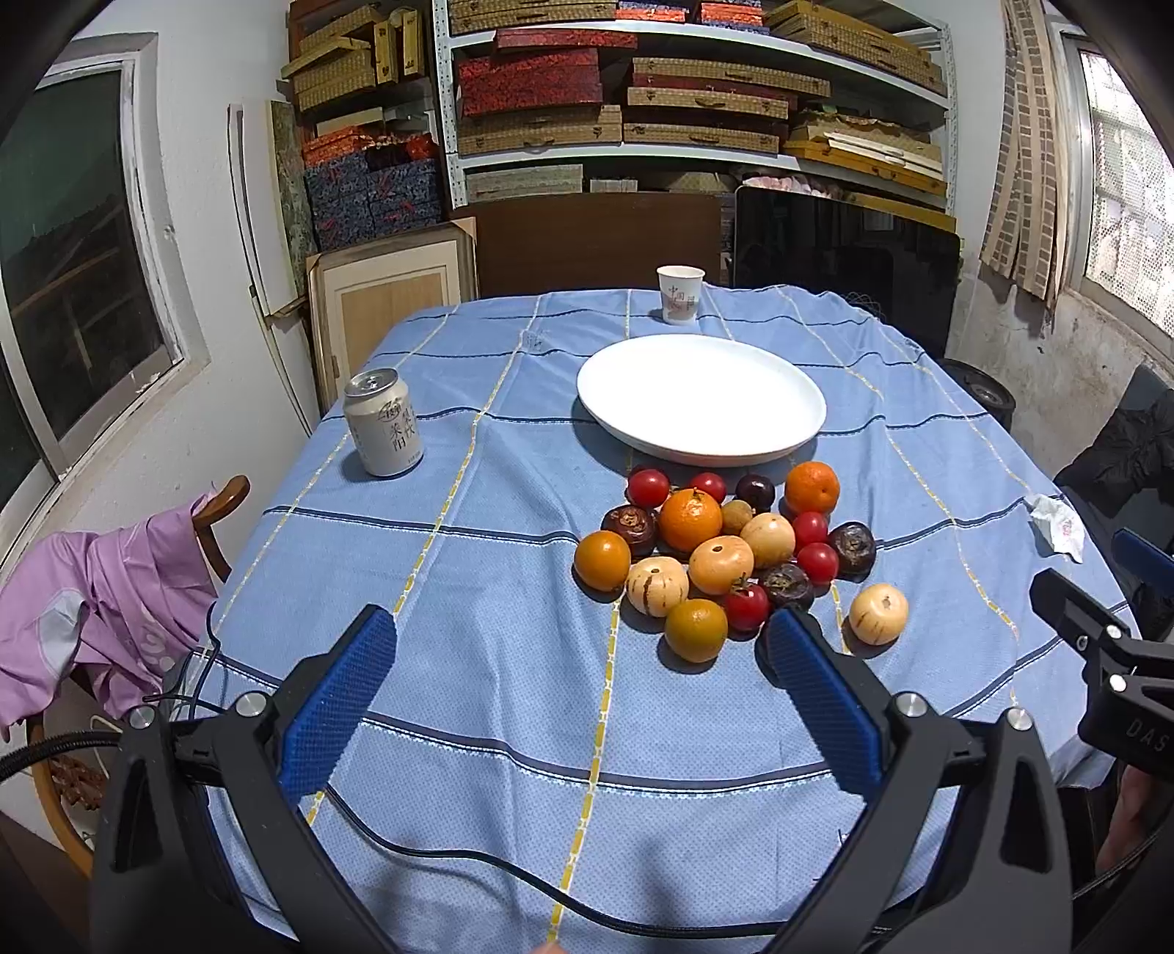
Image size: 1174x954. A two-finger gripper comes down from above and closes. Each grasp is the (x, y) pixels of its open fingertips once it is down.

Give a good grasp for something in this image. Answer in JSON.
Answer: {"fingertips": [[840, 594], [908, 647]]}

